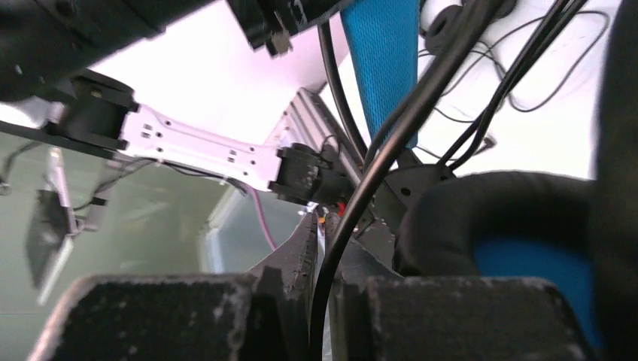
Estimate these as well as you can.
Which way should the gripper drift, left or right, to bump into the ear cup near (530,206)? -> right
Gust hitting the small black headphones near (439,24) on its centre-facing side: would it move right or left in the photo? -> right
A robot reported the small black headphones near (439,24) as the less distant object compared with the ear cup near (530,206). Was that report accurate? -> no
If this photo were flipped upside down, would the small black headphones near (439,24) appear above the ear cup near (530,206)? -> no
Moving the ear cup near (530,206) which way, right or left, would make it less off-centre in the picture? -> left
